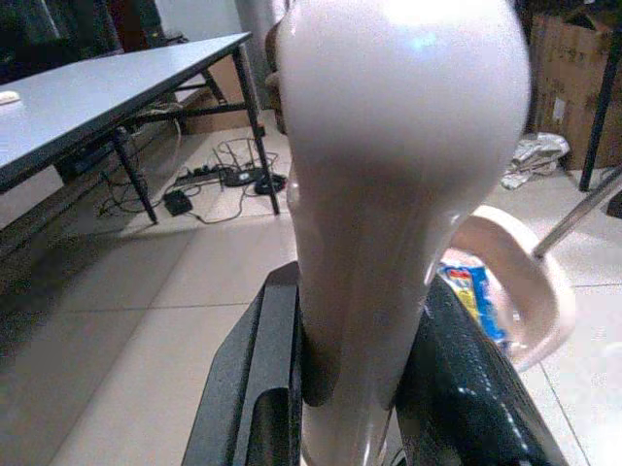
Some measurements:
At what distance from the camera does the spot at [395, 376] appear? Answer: 0.069 metres.
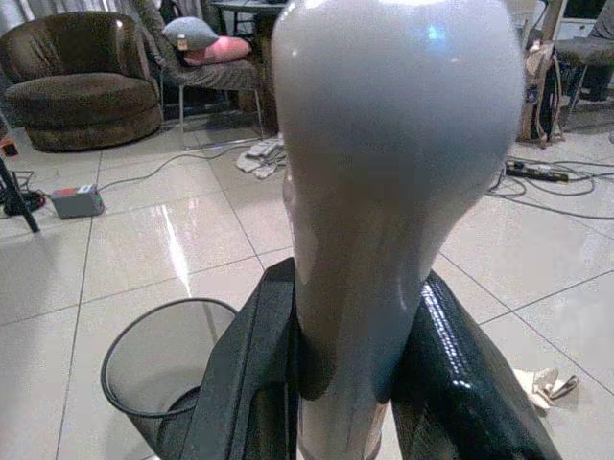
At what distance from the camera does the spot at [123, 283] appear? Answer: 1.169 metres.
